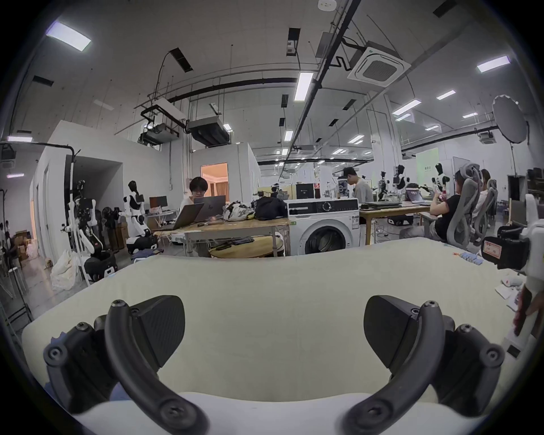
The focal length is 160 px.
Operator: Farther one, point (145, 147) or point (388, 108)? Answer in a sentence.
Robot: Point (388, 108) sits farther back.
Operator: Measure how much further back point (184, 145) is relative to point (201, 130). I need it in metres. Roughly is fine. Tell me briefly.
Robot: By about 0.7 m.
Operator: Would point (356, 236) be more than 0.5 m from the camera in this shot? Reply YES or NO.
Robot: YES
